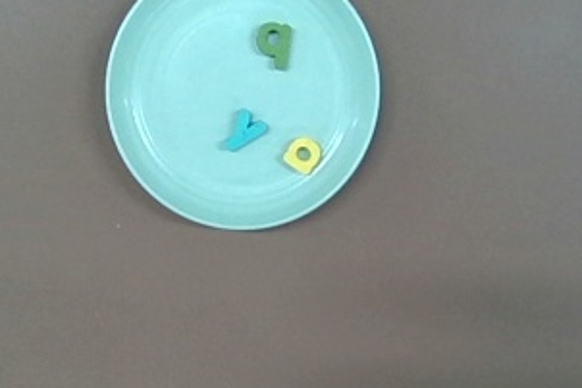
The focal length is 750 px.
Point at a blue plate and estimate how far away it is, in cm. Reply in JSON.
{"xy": [187, 66], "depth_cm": 55.3}
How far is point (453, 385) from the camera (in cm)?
62.2
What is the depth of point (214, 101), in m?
0.560
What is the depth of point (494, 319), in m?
0.608
